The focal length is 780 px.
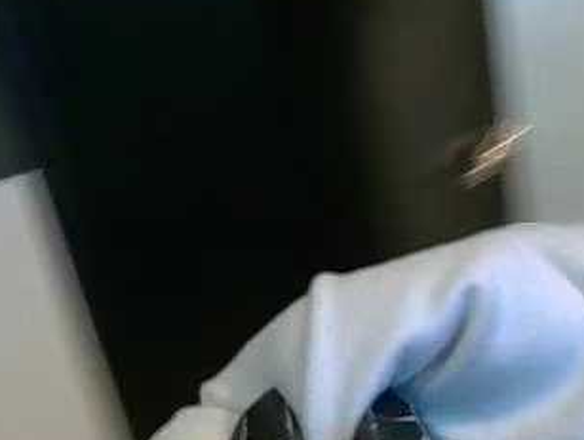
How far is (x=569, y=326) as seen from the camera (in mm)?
101

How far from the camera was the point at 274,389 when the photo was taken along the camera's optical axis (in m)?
0.10

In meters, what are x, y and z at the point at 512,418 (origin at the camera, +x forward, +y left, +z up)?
(0.100, -0.029, -0.026)

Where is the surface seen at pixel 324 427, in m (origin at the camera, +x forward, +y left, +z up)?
(0.091, -0.004, -0.025)

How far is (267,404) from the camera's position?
0.09m

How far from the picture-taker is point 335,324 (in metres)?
0.10

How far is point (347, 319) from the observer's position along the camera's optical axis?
100mm

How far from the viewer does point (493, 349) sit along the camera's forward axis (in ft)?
0.32

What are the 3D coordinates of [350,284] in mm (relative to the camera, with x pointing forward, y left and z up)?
(105, -8, -9)

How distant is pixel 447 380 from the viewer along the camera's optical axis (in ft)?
0.32

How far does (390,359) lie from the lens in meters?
0.10

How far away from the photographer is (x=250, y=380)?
10.4 cm
